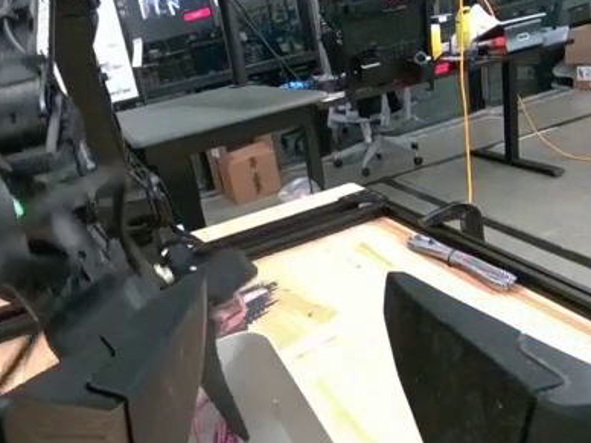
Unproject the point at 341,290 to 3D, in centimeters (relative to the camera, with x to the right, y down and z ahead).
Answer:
(5.4, 8.2, 61.0)

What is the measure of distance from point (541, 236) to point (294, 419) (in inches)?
92.53

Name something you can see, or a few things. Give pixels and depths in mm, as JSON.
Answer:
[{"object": "tray", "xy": [270, 388], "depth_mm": 408}]

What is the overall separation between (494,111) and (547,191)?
1691 millimetres

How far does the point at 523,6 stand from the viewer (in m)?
4.615

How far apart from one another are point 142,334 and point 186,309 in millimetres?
11

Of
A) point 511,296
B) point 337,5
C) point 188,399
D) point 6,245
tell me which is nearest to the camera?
point 188,399

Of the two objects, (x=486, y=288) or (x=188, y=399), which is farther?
(x=486, y=288)

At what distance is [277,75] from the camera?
3633 millimetres

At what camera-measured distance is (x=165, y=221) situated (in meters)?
0.683

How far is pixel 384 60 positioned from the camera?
93.84 inches

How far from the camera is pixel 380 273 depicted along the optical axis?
631 mm

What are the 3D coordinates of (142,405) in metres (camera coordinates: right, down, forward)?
(-0.020, 0.024, 0.063)

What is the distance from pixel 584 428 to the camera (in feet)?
0.178

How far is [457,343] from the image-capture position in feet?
0.256

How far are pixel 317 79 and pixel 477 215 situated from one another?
2.077 m

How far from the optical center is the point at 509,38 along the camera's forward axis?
2827 mm

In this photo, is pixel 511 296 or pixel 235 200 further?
pixel 235 200
